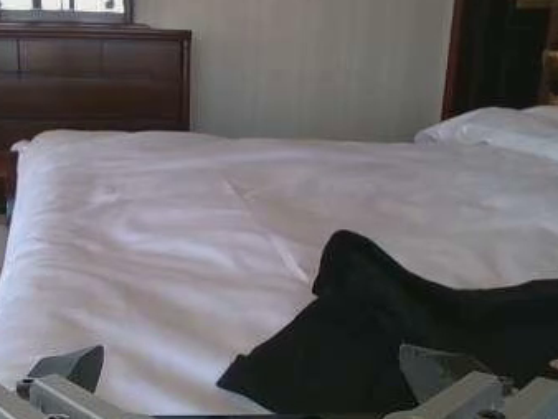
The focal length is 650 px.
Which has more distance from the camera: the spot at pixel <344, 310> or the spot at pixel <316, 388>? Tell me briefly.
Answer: The spot at pixel <344, 310> is the farther one.
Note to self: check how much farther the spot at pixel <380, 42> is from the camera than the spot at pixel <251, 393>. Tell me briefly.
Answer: 3276 millimetres.
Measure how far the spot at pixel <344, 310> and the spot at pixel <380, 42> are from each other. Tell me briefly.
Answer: Just about 3378 millimetres.
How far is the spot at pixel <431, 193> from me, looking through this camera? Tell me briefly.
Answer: The spot at pixel <431, 193> sits about 1069 millimetres away.
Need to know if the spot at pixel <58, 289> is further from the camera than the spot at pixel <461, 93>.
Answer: no
